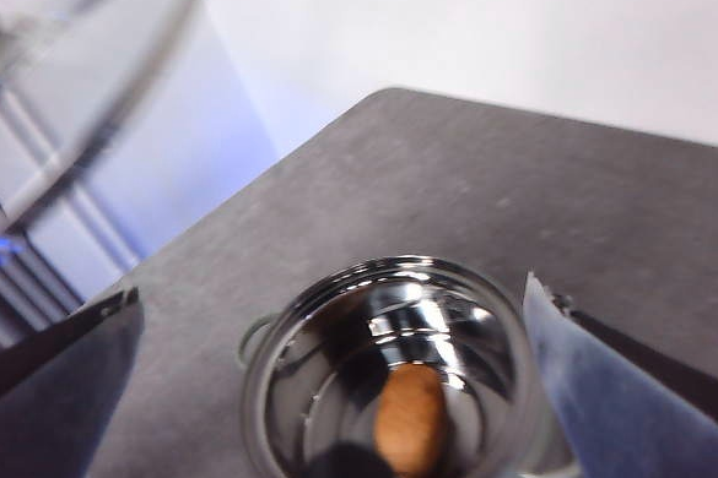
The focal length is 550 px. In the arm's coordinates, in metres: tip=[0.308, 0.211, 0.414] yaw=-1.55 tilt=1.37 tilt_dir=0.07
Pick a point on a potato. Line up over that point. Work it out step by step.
Potato: pixel (413, 418)
Spot straight below the gripper: below the picture
Offset right in the picture ≈ -0.014 m
Offset up in the picture ≈ 0.162 m
Picture right, in the arm's axes = (cos(yaw), sin(yaw)) = (cos(-1.55), sin(-1.55)) = (0.021, -1.000)
Picture up, in the arm's axes = (-sin(yaw), cos(yaw)) = (1.000, 0.021)
Move = offset right × picture right + offset up × picture up = -0.014 × (0.021, -1.000) + 0.162 × (1.000, 0.021) = (0.162, 0.017) m
Target = tip + move = (0.308, 0.211) + (0.162, 0.017) = (0.470, 0.228) m
Distance to move = √(0.162² + 0.017²) = 0.163 m
Lined up to begin with (within 0.02 m)? 0.163 ≥ 0.02, so no
